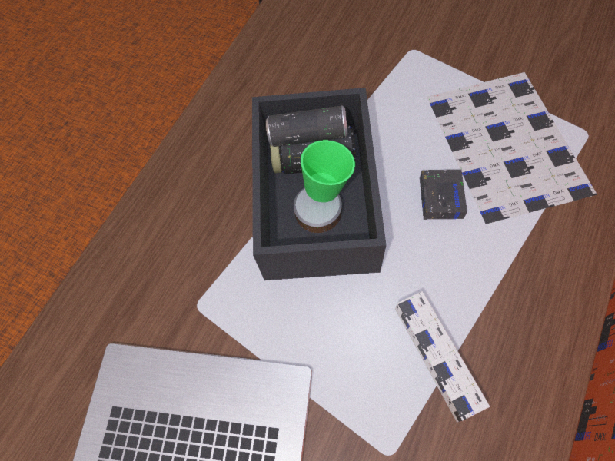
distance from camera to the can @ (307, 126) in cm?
Approximately 79.9 cm.
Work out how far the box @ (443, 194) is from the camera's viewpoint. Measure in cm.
Approximately 84.9 cm.
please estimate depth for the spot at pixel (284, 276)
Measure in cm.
Approximately 82.2 cm.
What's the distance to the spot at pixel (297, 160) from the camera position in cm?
Approximately 85.7 cm.
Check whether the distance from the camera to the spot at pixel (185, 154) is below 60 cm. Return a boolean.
False
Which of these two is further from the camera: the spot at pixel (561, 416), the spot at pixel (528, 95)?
The spot at pixel (528, 95).
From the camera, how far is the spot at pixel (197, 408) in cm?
Approximately 74.1 cm.
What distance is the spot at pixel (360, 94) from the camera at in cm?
Approximately 83.8 cm.
